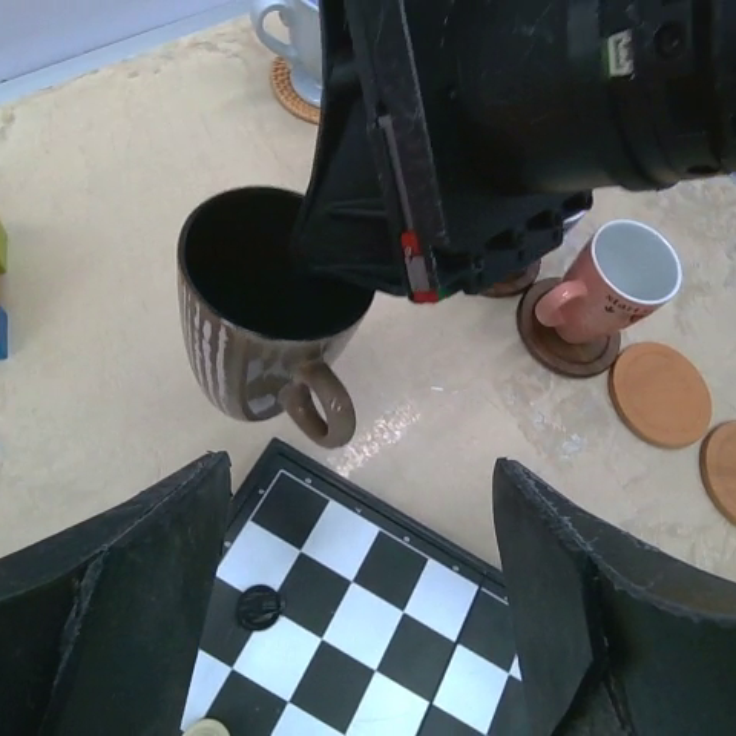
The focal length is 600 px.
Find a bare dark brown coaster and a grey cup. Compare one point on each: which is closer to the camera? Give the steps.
Bare dark brown coaster: at (578, 361), depth ≈ 47.1 cm
Grey cup: at (235, 290), depth ≈ 24.5 cm
Comparison: 24.5 < 47.1
Closer: grey cup
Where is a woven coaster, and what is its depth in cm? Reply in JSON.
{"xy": [285, 95], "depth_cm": 51.0}
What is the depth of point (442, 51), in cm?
13.2
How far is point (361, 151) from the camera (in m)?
0.177
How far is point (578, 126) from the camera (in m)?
0.121
